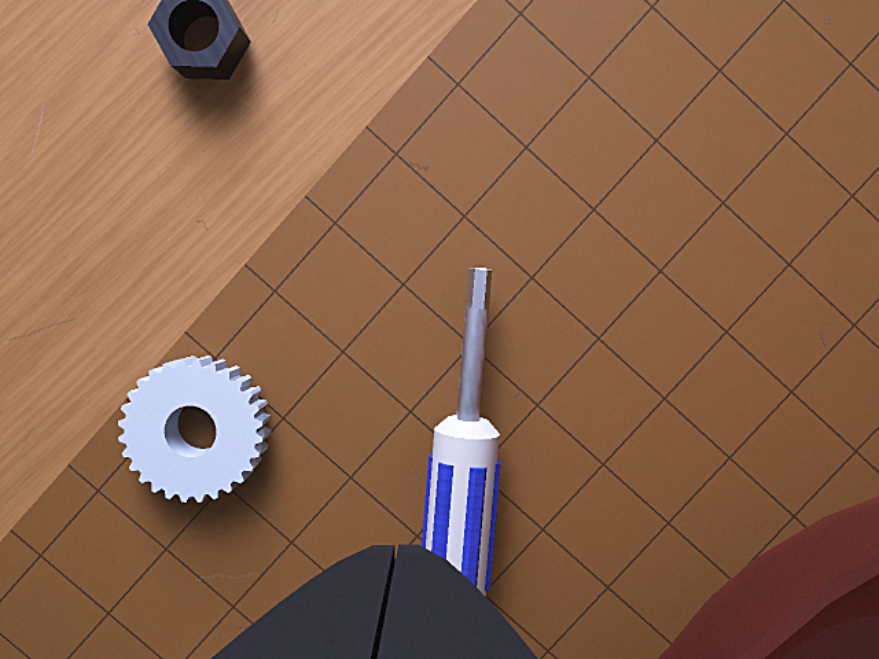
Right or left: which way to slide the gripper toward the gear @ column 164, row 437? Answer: left
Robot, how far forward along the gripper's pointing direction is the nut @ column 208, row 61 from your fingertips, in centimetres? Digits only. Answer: 1.3
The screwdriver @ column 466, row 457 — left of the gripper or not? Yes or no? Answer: No.
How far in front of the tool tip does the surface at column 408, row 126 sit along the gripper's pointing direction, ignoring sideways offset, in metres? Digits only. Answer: 0.023
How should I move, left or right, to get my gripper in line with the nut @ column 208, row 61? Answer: left
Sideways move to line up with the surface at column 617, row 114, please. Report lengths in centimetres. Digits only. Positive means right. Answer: 5.6
